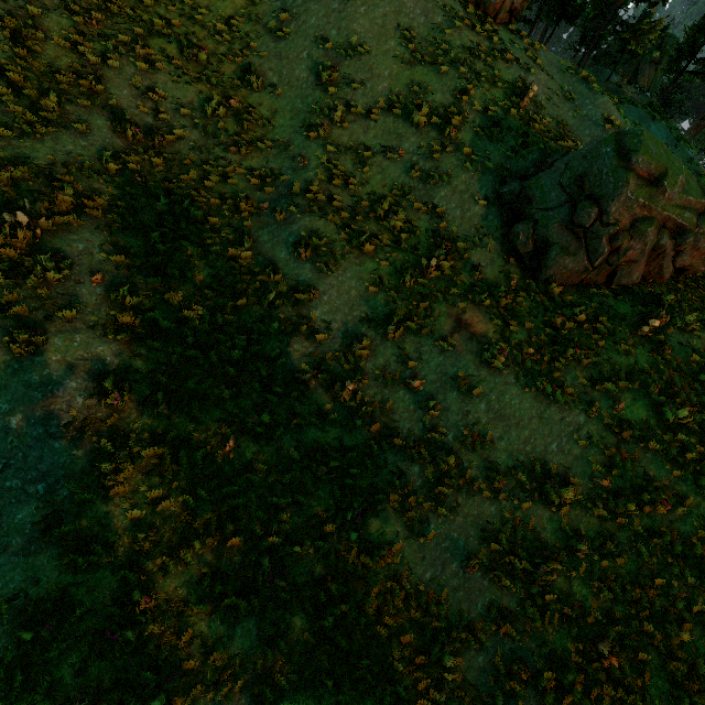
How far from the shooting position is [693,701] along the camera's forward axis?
7168mm

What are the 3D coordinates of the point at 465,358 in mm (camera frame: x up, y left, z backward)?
(-159, -2955, -9227)

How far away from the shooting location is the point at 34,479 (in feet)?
19.4

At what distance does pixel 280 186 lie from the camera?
10172mm

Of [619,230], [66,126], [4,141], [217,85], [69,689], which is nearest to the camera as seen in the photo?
[69,689]

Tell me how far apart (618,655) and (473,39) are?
59.3ft

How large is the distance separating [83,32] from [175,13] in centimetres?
276

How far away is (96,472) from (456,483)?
7429 millimetres

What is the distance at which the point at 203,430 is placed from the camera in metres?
7.15

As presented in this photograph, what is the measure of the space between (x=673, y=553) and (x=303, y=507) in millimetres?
8598

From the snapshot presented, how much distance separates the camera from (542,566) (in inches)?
314

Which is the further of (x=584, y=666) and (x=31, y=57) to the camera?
(x=31, y=57)

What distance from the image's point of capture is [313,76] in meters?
11.0

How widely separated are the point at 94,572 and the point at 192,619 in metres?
1.87

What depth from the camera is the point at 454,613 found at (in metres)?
7.80

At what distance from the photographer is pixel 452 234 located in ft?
35.2

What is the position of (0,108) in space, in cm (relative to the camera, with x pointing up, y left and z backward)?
(518, 748, -749)

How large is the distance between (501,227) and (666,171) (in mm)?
3960

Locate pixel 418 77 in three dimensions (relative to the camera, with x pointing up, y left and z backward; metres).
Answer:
(8.90, -2.12, -11.41)

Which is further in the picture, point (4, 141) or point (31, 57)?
point (31, 57)

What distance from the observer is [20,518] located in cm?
574

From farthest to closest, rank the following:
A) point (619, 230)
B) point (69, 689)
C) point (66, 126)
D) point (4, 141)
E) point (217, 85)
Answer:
1. point (217, 85)
2. point (619, 230)
3. point (66, 126)
4. point (4, 141)
5. point (69, 689)

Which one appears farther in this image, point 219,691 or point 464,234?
point 464,234
